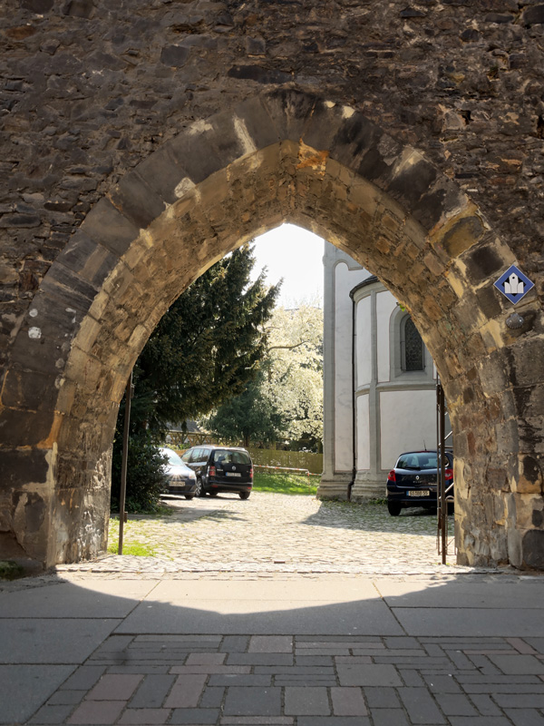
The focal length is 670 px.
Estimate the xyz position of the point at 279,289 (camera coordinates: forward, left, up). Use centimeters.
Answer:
(1795, -21, 195)

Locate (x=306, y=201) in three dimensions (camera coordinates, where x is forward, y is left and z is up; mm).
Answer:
(7090, -359, 1698)

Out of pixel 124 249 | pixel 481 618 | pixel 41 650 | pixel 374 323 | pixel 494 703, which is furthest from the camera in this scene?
pixel 374 323

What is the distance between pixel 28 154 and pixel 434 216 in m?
3.58

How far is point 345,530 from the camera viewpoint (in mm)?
11477

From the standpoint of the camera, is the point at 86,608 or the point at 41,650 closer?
the point at 41,650

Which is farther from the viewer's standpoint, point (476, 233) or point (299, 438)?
point (299, 438)

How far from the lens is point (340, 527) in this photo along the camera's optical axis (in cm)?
1205

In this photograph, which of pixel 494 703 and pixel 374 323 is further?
pixel 374 323

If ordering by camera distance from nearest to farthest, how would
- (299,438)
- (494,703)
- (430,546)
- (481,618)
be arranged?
(494,703) → (481,618) → (430,546) → (299,438)

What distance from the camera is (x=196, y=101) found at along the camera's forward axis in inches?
234

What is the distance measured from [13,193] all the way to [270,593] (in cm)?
398

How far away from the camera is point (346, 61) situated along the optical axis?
235 inches

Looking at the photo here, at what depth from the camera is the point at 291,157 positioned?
20.2ft

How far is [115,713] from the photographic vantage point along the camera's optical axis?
7.75 ft

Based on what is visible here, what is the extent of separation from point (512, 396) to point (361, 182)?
228 cm

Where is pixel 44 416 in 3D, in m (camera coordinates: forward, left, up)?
(5.43, 1.83, -0.43)

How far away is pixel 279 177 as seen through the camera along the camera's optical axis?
6500mm

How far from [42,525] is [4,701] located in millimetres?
2913

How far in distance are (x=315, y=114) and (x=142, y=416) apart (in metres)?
8.39

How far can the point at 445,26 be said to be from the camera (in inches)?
237

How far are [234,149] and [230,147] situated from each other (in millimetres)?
35

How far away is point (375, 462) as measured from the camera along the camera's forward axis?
1978 cm
